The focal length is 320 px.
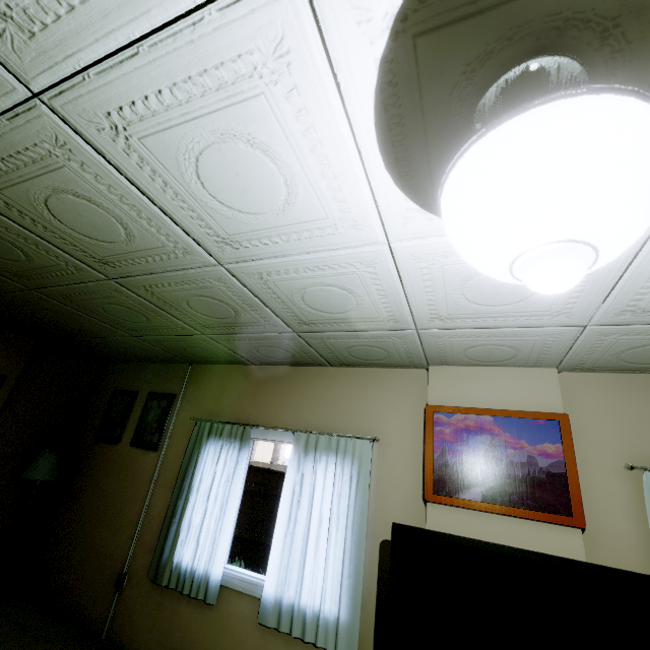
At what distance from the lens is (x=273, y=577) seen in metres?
2.79

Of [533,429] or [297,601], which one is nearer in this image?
[533,429]

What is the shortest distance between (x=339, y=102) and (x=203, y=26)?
15.8 inches

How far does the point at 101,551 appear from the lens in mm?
3600

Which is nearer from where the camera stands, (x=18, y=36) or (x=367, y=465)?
(x=18, y=36)

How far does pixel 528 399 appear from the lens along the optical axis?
103 inches

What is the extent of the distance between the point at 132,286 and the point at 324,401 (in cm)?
203

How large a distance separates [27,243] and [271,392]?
2420mm

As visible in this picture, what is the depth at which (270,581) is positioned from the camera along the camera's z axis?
9.16ft

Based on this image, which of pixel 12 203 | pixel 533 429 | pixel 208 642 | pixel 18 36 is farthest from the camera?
pixel 208 642

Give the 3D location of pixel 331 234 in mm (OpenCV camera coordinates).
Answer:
(31, -430, 1539)

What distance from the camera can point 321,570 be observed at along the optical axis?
2.71 m

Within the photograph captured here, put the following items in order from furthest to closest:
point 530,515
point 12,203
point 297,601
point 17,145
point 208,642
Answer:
point 208,642
point 297,601
point 530,515
point 12,203
point 17,145

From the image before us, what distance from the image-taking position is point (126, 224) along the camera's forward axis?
1704mm

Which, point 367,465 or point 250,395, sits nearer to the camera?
point 367,465

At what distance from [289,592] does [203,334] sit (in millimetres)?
2357

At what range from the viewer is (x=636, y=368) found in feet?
7.97

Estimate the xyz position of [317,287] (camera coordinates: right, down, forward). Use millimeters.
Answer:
(-47, -230, 2018)

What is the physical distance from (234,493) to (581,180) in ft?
11.7

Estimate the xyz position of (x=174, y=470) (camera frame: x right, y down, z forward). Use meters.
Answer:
(-1.72, 1.66, 3.70)

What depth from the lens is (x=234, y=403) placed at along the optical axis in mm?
3785

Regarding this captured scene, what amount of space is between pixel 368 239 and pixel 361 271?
28 cm

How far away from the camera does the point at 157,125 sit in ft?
3.75
